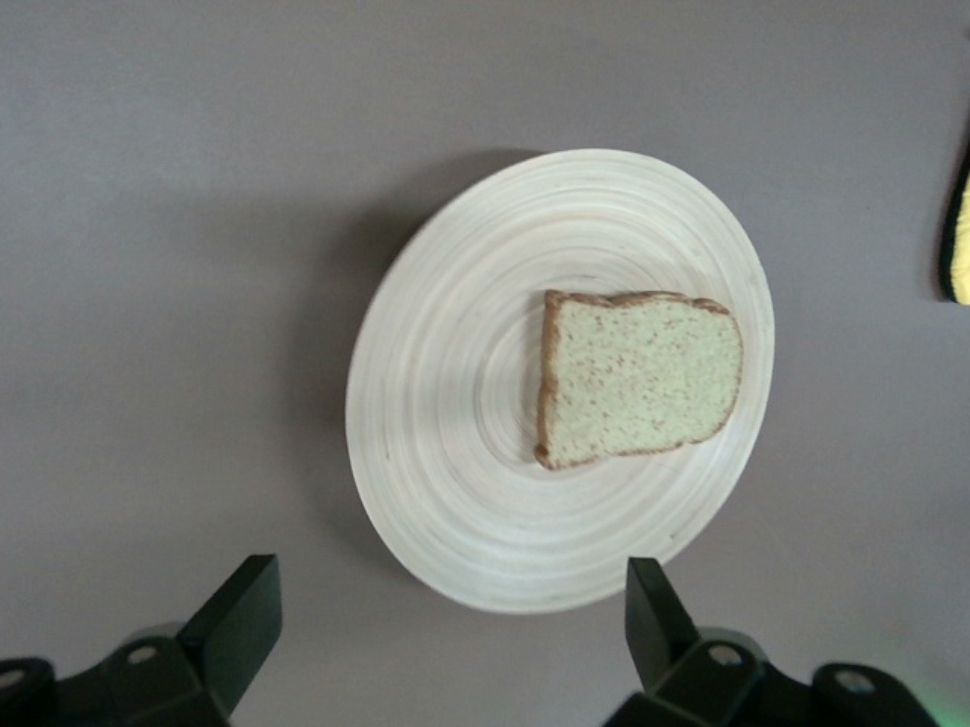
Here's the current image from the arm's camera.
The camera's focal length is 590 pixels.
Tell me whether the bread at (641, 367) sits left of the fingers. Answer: Nope.
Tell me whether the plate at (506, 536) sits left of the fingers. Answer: Nope.
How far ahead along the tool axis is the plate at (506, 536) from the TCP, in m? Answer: Around 0.230 metres.
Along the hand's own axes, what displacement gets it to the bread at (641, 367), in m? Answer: Right by 0.111 metres, up by 0.044 metres, forward by 0.230 metres.
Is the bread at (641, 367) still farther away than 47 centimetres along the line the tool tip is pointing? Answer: Nope.
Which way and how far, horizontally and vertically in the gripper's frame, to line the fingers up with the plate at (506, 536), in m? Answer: Right by 0.022 metres, down by 0.072 metres.
